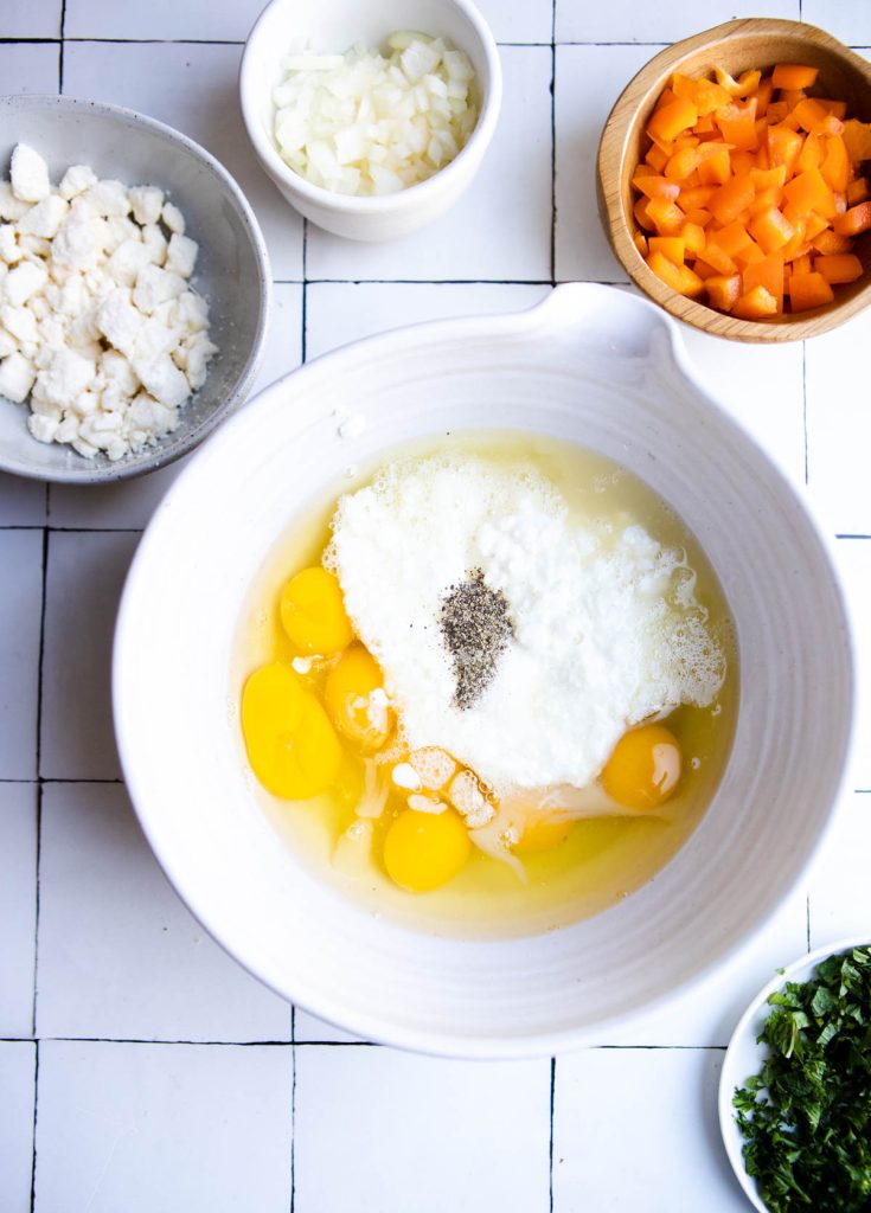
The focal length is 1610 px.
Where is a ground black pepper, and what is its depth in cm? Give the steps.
Location: (474, 635)
Edge pixels: (471, 706), (476, 569)
Size in the image = √((476 − 471)² + (706 − 569)²) = 137 px
Physical size ≈ 5.4 cm
Depth = focal length × physical size ÷ size in the image = 1610 × 5.4 ÷ 137 = 63.5 cm
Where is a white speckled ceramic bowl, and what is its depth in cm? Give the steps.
Location: (405, 399)
Edge pixels: (326, 1018), (654, 308)
Size in the image = √((654 − 326)² + (1018 − 308)²) = 782 px
Physical size ≈ 29.0 cm
Depth = focal length × physical size ÷ size in the image = 1610 × 29.0 ÷ 782 = 59.7 cm
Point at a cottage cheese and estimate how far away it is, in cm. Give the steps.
Location: (559, 616)
Edge pixels: (338, 511), (705, 704)
Size in the image = √((705 − 338)² + (704 − 511)²) = 415 px
Physical size ≈ 16.4 cm
Depth = focal length × physical size ÷ size in the image = 1610 × 16.4 ÷ 415 = 63.6 cm
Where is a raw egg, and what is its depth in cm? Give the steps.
Location: (288, 736)
Edge pixels: (261, 666), (311, 796)
Size in the image = √((311 − 261)² + (796 − 666)²) = 139 px
Physical size ≈ 5.5 cm
Depth = focal length × physical size ÷ size in the image = 1610 × 5.5 ÷ 139 = 63.7 cm
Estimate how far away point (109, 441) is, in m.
0.631
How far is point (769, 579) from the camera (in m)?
0.603
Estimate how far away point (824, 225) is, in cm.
63.2
